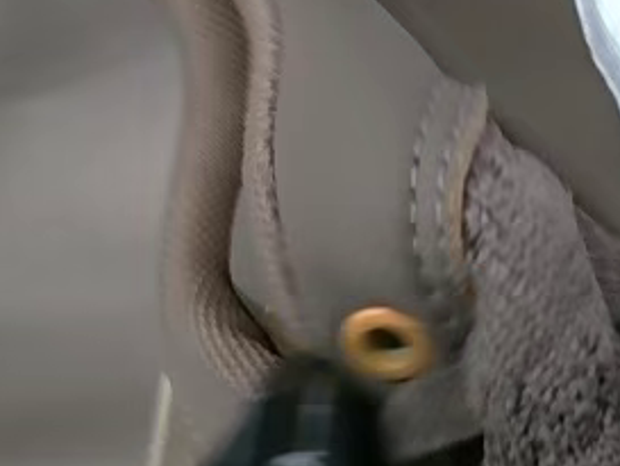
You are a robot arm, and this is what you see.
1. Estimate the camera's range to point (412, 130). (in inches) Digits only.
3.5
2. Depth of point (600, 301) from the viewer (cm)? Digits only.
8.0
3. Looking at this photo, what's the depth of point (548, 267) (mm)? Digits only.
78
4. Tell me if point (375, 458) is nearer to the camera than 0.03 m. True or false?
false
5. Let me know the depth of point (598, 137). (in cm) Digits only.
9.5
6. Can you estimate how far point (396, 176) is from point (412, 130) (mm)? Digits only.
5
